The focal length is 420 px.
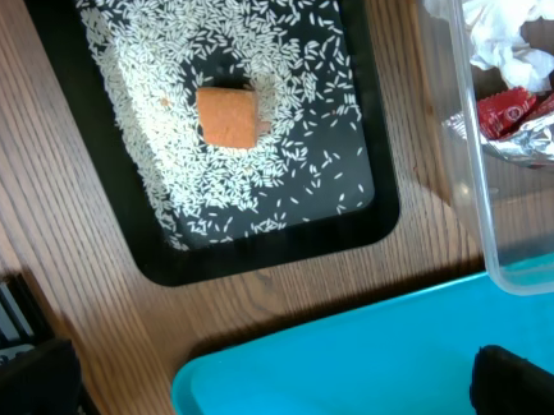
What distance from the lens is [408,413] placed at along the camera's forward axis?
37.3cm

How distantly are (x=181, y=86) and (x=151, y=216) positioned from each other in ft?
0.329

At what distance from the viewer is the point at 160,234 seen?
323mm

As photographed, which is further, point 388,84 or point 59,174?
point 59,174

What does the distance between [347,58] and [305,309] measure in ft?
0.652

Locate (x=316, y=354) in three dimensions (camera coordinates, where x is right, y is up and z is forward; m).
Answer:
(0.034, -0.127, 0.357)

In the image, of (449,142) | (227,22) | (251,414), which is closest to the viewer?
(227,22)

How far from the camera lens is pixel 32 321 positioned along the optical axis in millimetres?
347

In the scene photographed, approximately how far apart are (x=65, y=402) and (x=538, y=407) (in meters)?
0.094

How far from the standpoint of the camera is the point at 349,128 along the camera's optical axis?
0.953 ft

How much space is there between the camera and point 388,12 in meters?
0.268

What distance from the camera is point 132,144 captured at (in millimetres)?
301

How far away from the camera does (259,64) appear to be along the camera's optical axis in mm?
278

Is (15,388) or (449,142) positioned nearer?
(15,388)

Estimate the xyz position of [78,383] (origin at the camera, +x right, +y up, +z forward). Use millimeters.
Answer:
(-47, -42, 97)

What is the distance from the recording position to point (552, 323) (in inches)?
13.22

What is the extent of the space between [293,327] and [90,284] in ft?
0.573

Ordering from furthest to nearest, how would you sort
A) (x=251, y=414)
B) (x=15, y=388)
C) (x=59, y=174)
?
(x=251, y=414), (x=59, y=174), (x=15, y=388)

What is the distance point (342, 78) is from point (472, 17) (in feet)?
0.276

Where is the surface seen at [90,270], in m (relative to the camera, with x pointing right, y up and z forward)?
(-0.155, -0.052, 0.343)

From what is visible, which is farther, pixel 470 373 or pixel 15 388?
pixel 470 373

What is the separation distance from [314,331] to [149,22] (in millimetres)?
265

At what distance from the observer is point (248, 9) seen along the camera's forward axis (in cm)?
26.8
